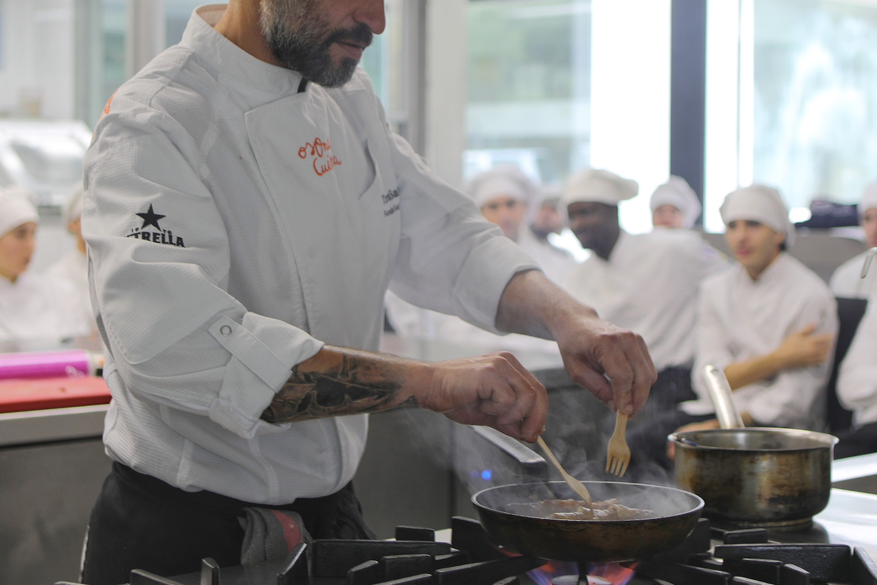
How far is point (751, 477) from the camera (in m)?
1.512
